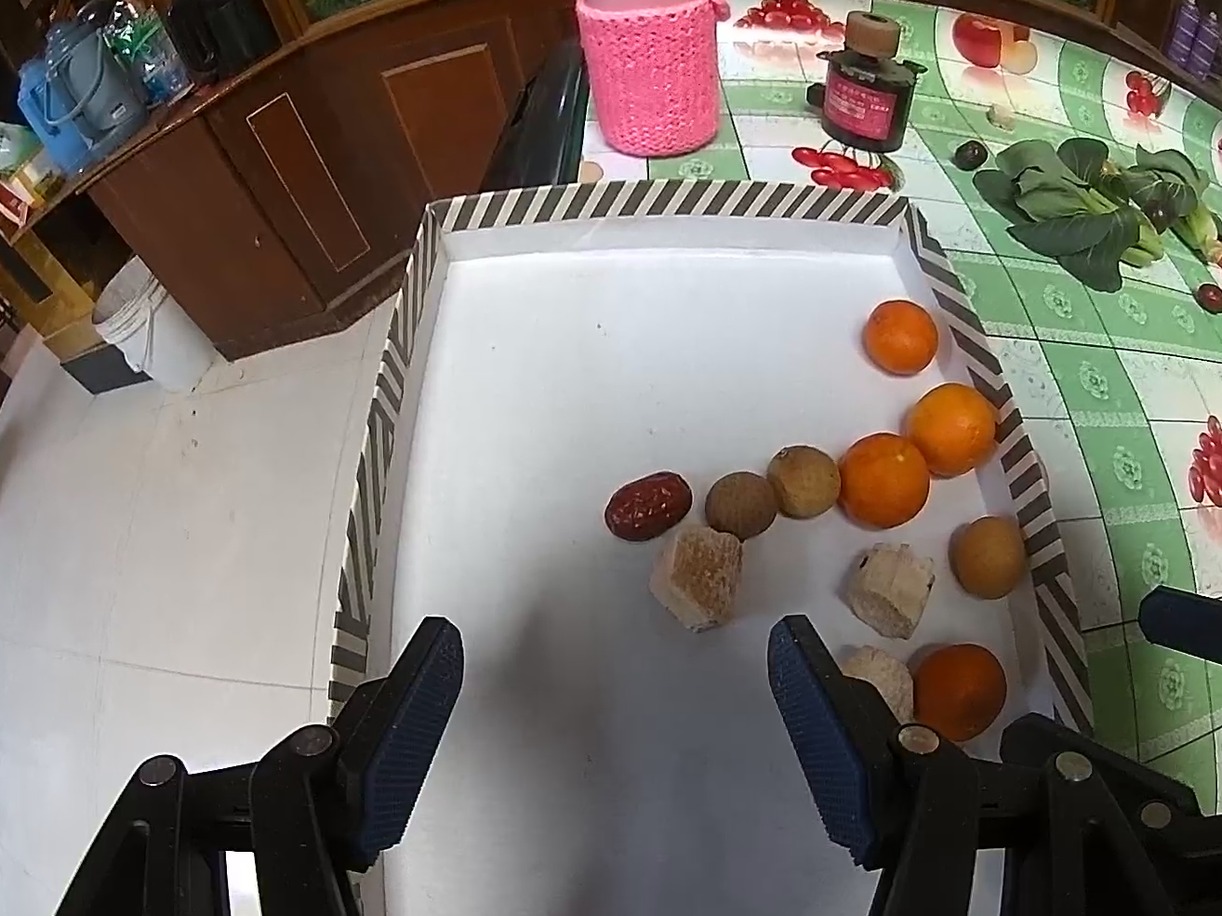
Ignore everything else; how wide is the rough brown fruit at (742, 501), in cm?
2.3 centimetres.
Find the depth of the pale rough fruit at (804, 476). In cm, please.
17.6 centimetres.
From the camera's point of view, is the dark jar at (871, 86) or the tan chunk at (696, 577) farther away?
The dark jar.
How far back from the lens is the rough brown fruit at (742, 501), in cm?
17.6 centimetres.
